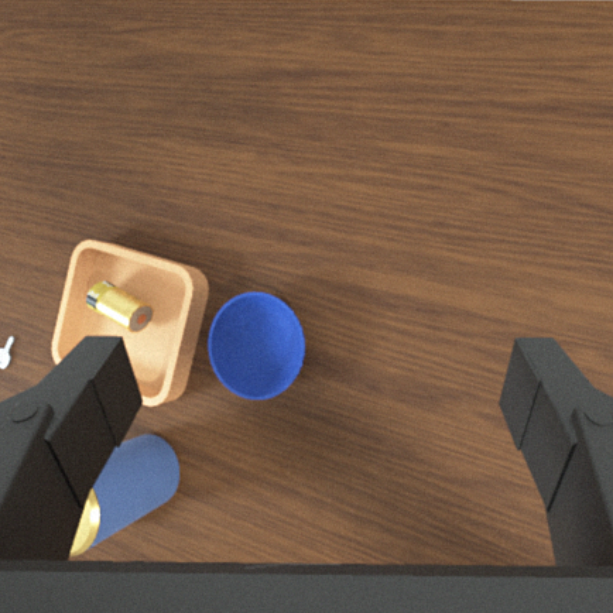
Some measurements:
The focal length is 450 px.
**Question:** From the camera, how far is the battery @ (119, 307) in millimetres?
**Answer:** Somewhere near 473 mm.

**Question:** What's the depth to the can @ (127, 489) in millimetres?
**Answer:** 418 mm from the camera.

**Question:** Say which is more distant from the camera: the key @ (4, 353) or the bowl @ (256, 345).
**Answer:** Probably the key.

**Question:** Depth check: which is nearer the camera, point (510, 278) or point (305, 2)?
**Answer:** I'd say point (510, 278).

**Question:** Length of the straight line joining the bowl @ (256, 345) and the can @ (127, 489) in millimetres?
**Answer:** Around 168 mm, point to point.

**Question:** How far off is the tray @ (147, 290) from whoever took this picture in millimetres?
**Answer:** The tray @ (147, 290) sits about 500 mm away.

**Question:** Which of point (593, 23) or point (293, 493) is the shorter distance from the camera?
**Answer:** Looks like point (593, 23).

